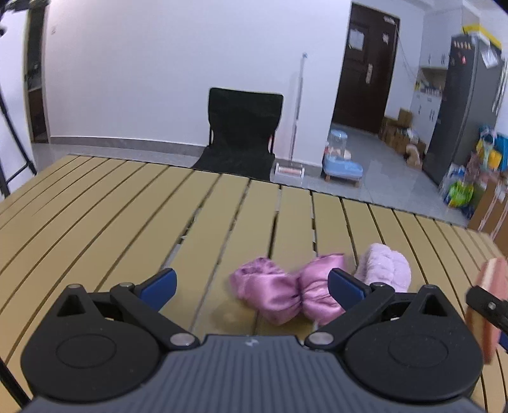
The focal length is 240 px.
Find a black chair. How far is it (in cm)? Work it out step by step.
Position in the image: (241, 133)
Edge pixels: (209, 127), (273, 137)
Size in the image = sqrt((273 - 209)**2 + (137 - 127)**2) = 65 px
True size ~ 32.4 cm
Distance from the camera = focal length * true size / size in the image = 240 * 32.4 / 65 = 119.6 cm
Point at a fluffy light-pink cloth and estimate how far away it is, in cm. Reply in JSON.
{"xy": [387, 265], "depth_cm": 22.6}
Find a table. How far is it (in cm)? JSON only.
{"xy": [127, 206], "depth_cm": 34.7}
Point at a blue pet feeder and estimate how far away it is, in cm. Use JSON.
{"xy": [341, 160], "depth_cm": 164.5}
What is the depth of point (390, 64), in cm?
276.3
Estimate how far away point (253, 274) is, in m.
0.200
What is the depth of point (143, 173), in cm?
44.5
